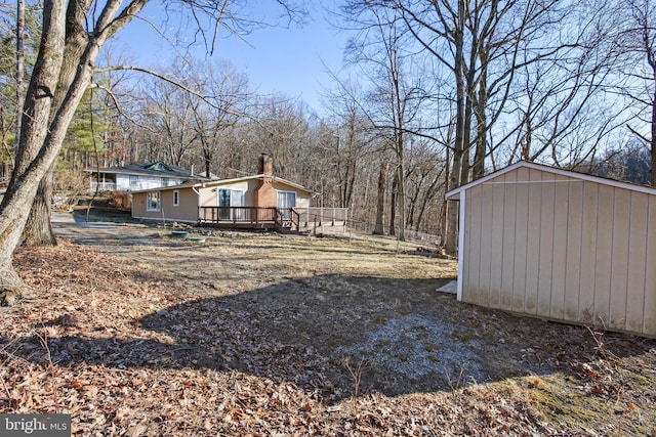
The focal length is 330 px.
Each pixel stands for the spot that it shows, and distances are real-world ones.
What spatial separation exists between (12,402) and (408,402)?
3.05 meters

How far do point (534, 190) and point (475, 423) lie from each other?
13.4ft

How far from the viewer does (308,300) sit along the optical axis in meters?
5.83

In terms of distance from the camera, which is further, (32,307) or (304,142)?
(304,142)

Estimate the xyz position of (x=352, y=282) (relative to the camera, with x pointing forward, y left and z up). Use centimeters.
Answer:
(719, -53, -142)

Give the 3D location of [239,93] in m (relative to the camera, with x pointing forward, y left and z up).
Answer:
(5.48, 1.49, 2.10)

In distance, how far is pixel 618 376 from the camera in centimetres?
381

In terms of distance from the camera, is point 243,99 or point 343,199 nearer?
point 243,99

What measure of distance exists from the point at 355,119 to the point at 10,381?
19.0m

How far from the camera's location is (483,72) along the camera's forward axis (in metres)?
11.4

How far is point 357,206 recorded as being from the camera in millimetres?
34125

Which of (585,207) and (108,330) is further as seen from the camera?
(585,207)

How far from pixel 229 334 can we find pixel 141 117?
469 centimetres

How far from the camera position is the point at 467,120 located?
11.3 m

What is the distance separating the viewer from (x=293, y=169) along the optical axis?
32656 millimetres

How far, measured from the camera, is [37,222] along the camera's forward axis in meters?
7.11

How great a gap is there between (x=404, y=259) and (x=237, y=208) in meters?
10.0

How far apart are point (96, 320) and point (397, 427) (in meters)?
3.29

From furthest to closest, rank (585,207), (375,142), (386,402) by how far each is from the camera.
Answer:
(375,142) > (585,207) > (386,402)

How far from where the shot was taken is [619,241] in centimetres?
483

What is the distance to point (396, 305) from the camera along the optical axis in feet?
19.0

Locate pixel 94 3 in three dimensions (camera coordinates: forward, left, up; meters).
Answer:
(4.73, 3.37, 3.12)

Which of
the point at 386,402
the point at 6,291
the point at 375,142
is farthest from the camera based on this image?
the point at 375,142
